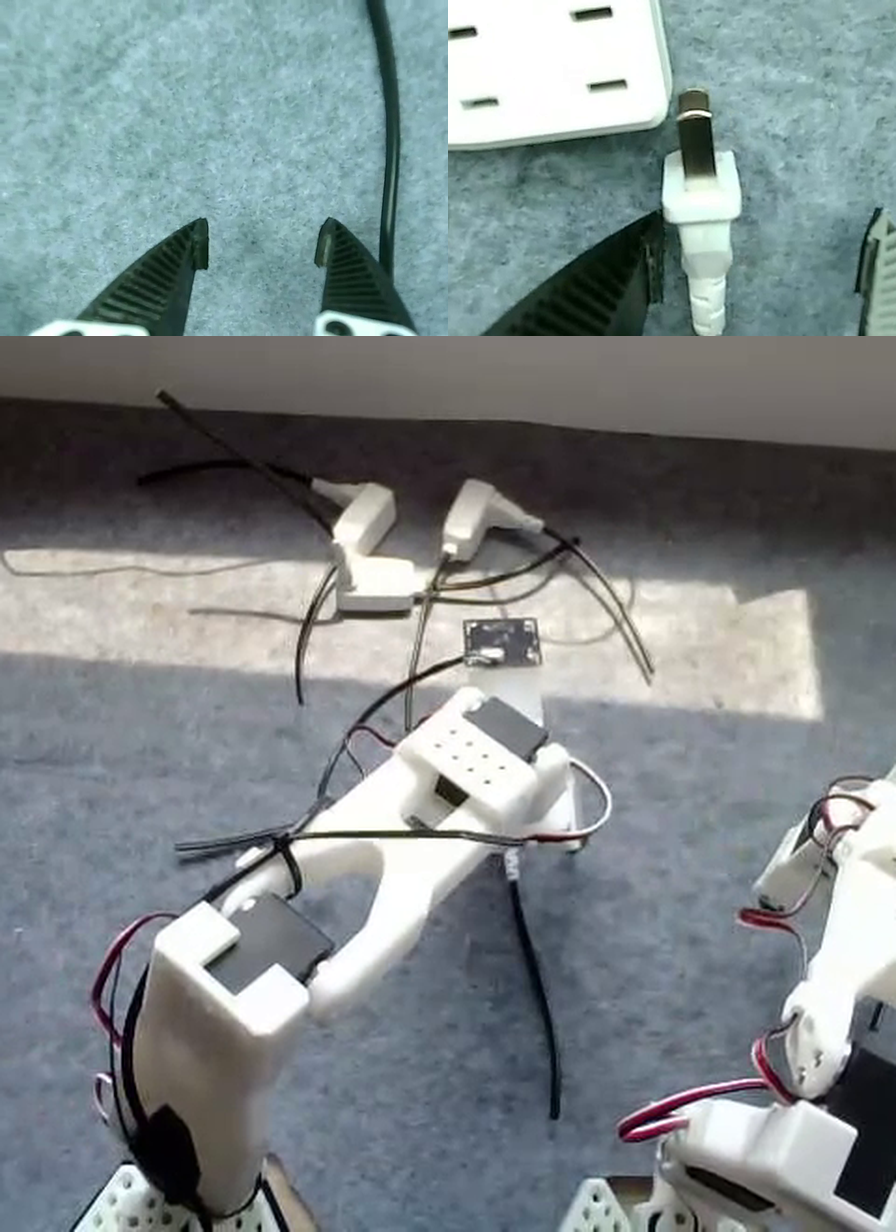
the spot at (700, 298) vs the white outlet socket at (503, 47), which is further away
the spot at (700, 298)

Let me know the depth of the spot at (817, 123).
about 129 mm

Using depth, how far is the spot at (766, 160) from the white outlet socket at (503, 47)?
about 63 mm

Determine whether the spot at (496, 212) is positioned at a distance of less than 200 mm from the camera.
yes

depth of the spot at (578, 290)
about 105 mm

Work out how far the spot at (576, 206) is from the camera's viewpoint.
about 131 mm

